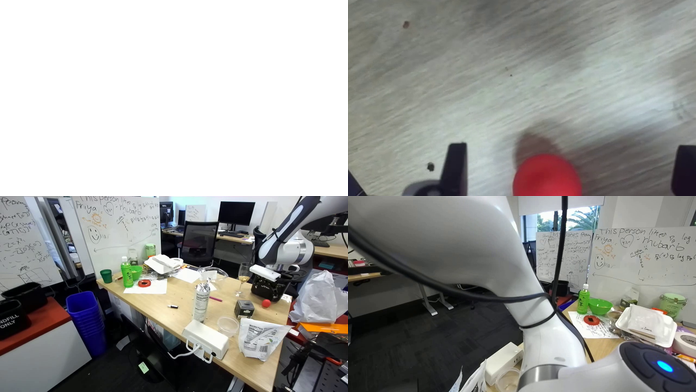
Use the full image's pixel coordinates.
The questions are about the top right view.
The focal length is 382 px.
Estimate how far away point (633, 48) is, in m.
0.215
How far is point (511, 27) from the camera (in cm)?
21.2
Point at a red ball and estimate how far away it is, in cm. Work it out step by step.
Position in the image: (547, 190)
Opposite edges: (513, 190), (582, 190)
Size in pixels = 582 - 513 = 69 px
Real size ≈ 3.8 cm
Distance = focal length × real size / size in pixels = 382 × 3.8 / 69 = 21.0 cm
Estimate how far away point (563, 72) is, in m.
0.220
